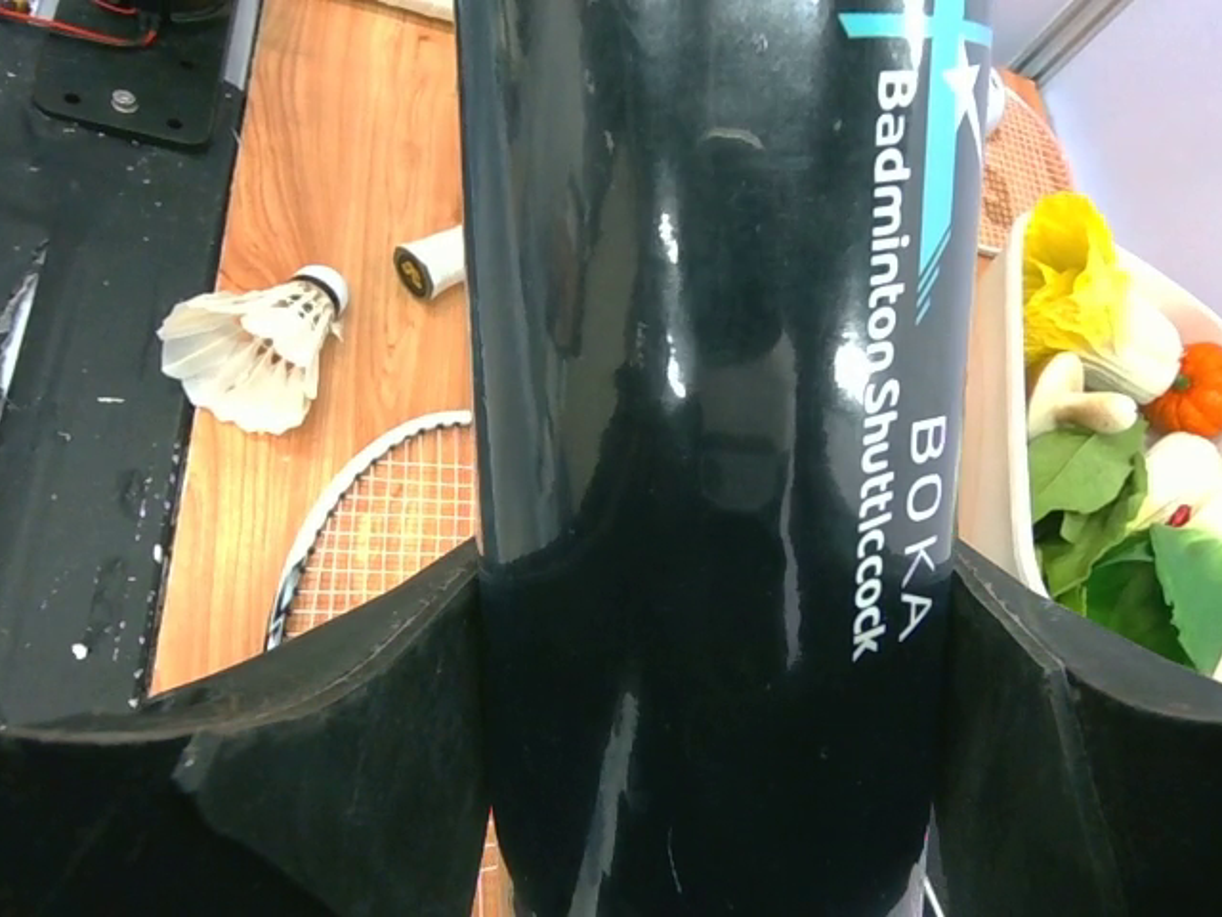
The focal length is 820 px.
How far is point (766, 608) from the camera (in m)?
0.092
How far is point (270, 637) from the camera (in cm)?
33.0
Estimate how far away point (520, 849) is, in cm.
11.1
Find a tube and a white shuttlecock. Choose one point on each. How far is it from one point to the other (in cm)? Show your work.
Tube: pixel (724, 144), depth ≈ 7.9 cm
White shuttlecock: pixel (241, 348), depth ≈ 34.8 cm
Gap in the image plane ≈ 20.3 cm
Depth gap = 34.8 - 7.9 = 26.9 cm
Distance = sqrt(gap in the image plane^2 + depth gap^2) = sqrt(20.3^2 + 26.9^2) = 33.7 cm
